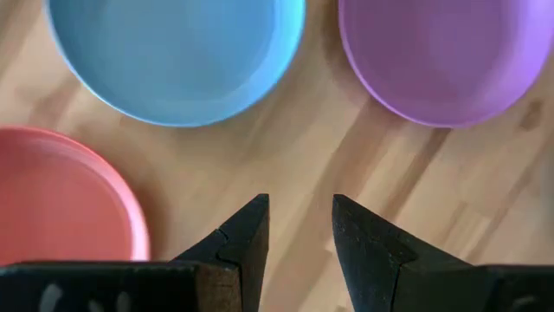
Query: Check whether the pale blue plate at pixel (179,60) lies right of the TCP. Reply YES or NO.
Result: NO
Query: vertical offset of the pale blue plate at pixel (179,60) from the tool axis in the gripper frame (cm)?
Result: 5.3 up
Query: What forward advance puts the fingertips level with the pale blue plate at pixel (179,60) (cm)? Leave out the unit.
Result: 16.2
